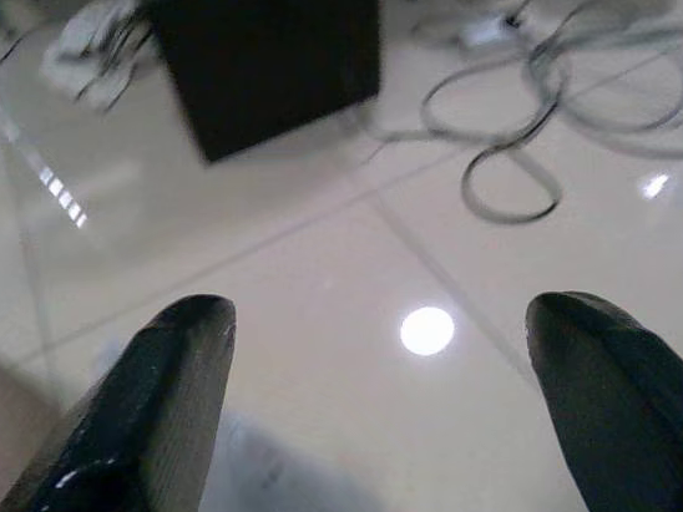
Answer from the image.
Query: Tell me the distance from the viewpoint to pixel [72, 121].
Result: Approx. 101.6 cm
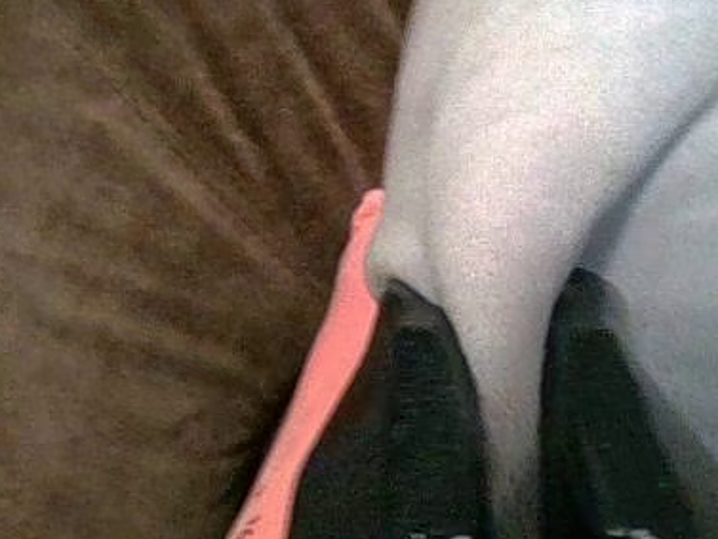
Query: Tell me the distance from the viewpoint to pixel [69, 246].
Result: Approx. 44.9 cm
